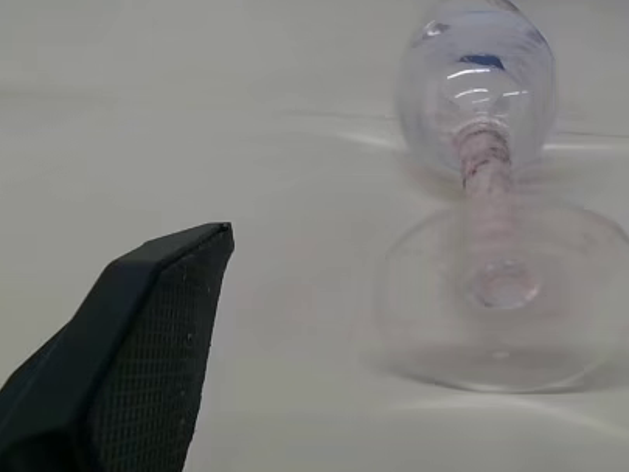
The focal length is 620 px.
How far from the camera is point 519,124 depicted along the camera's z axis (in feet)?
0.735

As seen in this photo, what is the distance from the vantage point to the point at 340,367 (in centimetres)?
17.6

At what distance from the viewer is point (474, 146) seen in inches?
8.65

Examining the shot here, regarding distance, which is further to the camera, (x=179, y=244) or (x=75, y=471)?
(x=179, y=244)

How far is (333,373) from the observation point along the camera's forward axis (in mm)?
174

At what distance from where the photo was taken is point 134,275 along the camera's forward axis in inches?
3.06

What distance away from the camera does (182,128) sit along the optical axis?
28.8 cm

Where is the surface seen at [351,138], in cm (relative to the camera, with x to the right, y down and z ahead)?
(1.7, -4.5, 27.8)

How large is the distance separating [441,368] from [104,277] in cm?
11.9

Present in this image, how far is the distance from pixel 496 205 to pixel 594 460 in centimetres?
8.9

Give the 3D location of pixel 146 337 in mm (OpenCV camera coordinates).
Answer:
(-19, 11, 73)

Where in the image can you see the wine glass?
(486,194)

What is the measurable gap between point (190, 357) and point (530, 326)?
129 mm

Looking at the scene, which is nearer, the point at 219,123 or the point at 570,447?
the point at 570,447

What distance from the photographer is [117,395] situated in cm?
6.7

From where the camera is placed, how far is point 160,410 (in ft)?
0.252

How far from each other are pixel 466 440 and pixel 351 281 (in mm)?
64

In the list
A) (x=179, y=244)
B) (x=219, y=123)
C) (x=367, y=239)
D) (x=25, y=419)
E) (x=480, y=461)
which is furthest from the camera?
(x=219, y=123)
